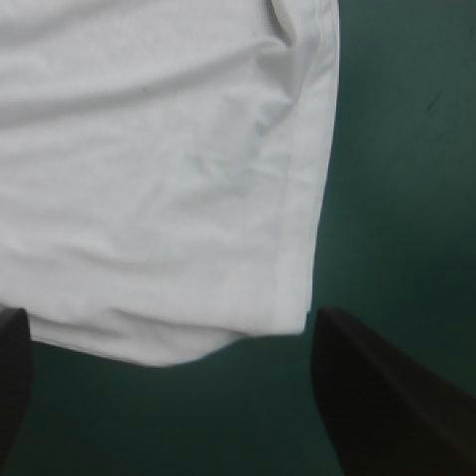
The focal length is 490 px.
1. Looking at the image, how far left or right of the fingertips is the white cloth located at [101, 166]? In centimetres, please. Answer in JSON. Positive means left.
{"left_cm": 4.5}
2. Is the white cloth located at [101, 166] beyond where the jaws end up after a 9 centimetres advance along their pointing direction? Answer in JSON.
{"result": true}
